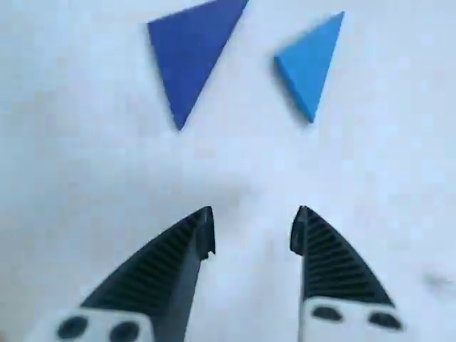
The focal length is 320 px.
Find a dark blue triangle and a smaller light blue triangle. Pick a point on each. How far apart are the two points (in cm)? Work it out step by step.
Dark blue triangle: pixel (192, 50), depth ≈ 14.9 cm
Smaller light blue triangle: pixel (310, 60), depth ≈ 14.6 cm
Gap in the image plane ≈ 5.4 cm
Depth gap = 14.9 - 14.6 = 0.3 cm
Total distance = sqrt(gap in the image plane^2 + depth gap^2) = sqrt(5.4^2 + 0.3^2) = 5.4 cm
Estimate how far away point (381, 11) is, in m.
0.143
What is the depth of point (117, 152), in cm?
16.2
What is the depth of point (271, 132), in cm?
15.4
